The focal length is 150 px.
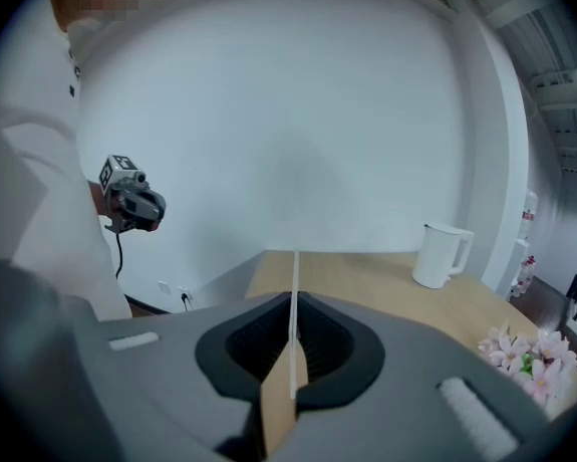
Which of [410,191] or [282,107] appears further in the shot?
[410,191]

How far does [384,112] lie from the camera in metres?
0.504

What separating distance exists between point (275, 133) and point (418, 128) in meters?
0.721

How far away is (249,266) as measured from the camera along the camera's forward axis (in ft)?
2.550

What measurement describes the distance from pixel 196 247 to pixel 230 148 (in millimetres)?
542

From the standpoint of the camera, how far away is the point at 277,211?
0.676m

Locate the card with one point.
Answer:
[294,275]

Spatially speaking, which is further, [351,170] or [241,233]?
[241,233]

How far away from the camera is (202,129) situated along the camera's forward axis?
566 millimetres

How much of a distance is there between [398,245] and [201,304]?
1266 millimetres

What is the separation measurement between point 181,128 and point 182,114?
7.0 centimetres

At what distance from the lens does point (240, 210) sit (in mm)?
681

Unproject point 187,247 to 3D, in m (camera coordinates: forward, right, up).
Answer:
(0.760, -0.563, -0.099)

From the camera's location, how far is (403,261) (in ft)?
2.106

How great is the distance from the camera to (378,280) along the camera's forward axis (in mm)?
527

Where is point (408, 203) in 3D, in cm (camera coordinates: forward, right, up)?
(63.9, 61.5, 13.2)

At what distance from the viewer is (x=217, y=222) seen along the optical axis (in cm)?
70.5
